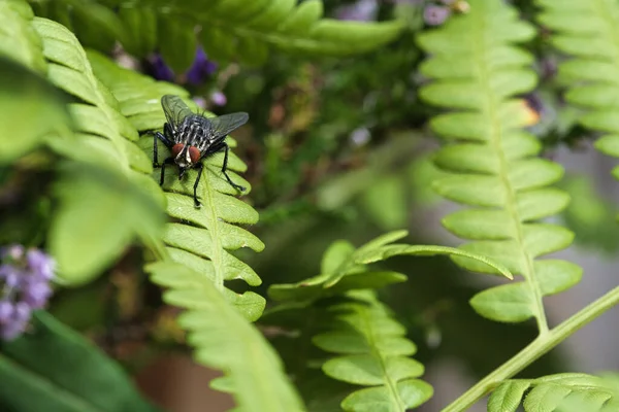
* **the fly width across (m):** 0.01
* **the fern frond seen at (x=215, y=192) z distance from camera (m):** 0.12
